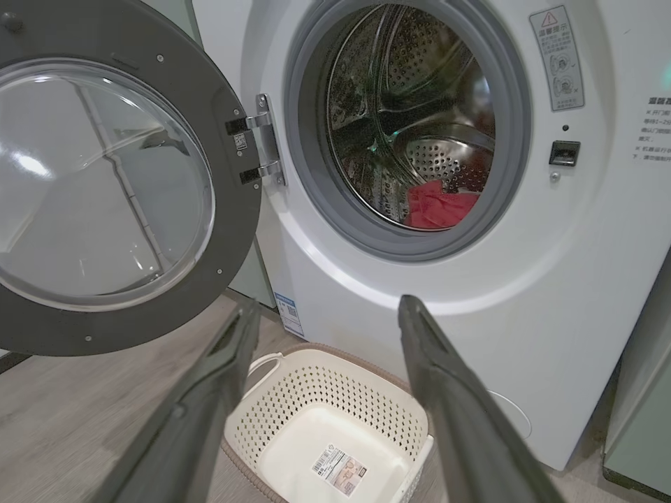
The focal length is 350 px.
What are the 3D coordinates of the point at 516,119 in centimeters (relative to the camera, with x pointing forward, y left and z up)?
(31.8, -16.8, 12.2)

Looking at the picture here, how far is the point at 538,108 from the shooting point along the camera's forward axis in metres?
0.304

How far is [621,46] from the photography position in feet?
0.777

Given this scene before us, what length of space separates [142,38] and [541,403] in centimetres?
66.2

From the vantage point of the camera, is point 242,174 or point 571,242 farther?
point 242,174

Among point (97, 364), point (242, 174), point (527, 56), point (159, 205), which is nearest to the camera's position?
point (527, 56)

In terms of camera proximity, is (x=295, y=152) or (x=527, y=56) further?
(x=295, y=152)

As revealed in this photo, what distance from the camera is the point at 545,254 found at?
35.8 cm

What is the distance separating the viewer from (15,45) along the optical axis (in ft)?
1.007

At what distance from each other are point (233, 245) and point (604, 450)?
597mm

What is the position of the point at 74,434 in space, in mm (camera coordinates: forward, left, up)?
(692, 559, -392)

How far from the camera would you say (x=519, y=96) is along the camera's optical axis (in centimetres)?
30.5

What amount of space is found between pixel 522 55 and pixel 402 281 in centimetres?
31.8

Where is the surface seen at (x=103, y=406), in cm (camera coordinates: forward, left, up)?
(74.8, 53.1, -35.6)

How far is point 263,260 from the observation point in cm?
72.7

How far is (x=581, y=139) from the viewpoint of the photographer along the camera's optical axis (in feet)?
0.968

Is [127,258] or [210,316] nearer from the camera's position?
[127,258]

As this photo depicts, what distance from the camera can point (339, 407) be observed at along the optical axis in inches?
24.98

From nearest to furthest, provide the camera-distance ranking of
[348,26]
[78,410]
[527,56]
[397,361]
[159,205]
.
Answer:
[527,56], [348,26], [159,205], [397,361], [78,410]

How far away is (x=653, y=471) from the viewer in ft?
1.306

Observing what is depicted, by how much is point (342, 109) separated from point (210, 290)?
1.399ft

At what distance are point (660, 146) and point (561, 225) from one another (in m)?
0.103

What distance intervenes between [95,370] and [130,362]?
0.092 metres
